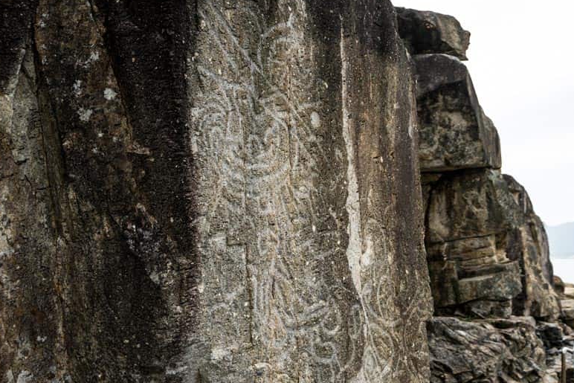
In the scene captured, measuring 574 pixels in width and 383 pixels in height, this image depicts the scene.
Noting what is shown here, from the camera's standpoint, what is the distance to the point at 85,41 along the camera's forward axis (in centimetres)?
375

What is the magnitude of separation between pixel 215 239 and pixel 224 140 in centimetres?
56

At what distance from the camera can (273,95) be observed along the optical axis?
13.8ft

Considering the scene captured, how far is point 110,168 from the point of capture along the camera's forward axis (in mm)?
3711

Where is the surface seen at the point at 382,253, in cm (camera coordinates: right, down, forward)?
(66, 43, 484)

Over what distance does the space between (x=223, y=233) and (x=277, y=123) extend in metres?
0.78

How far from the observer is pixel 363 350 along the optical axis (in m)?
4.59

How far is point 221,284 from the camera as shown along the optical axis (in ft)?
12.6

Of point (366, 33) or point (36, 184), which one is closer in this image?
point (36, 184)

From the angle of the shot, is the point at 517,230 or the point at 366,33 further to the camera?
the point at 517,230

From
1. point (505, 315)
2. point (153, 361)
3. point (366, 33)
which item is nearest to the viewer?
point (153, 361)

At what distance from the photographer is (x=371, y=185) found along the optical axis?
477cm

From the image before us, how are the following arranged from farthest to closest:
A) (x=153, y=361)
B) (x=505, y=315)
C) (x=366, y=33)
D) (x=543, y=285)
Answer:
(x=543, y=285)
(x=505, y=315)
(x=366, y=33)
(x=153, y=361)

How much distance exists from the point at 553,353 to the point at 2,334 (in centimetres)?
992

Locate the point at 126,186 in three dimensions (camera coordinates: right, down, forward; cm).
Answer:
(-85, -3, 370)

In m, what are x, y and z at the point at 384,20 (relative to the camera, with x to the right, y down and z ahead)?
(0.71, -1.24, 5.11)

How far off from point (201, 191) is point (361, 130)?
141 centimetres

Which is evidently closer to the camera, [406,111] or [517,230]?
[406,111]

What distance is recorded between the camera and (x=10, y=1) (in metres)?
3.64

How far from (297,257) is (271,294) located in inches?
11.8

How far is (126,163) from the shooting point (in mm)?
3701

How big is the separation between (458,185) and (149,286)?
8281 millimetres

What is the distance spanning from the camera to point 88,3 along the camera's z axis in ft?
12.4
